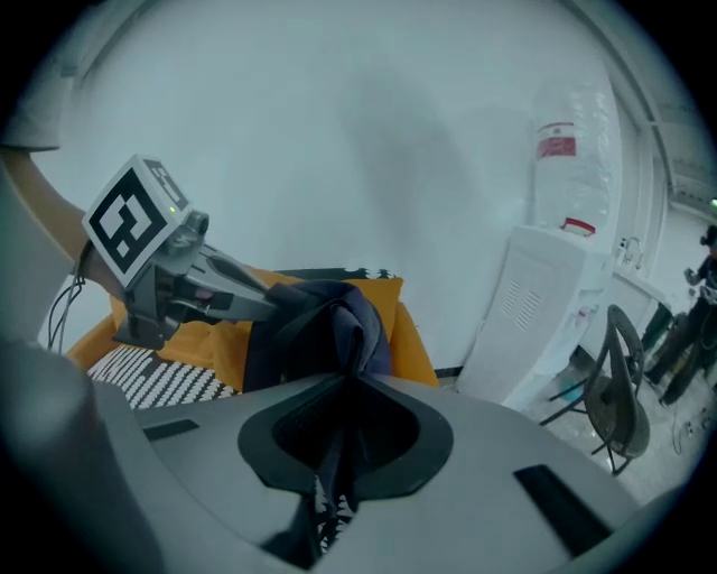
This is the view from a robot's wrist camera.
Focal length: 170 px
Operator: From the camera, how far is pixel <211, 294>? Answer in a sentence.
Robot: Relative to the camera, pixel <211, 294> sits at a depth of 11.7 cm.
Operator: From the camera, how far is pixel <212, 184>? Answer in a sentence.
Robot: Relative to the camera, pixel <212, 184> sits at a depth of 42.4 cm.
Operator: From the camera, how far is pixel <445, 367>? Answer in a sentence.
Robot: Relative to the camera, pixel <445, 367> sits at a depth of 79.6 cm.
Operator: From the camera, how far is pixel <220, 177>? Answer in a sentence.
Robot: Relative to the camera, pixel <220, 177> sits at a depth of 41.7 cm.
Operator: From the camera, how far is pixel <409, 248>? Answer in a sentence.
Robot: Relative to the camera, pixel <409, 248> sits at a depth of 52.3 cm.
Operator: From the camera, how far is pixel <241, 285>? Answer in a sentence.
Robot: Relative to the camera, pixel <241, 285> sits at a depth of 14.4 cm.
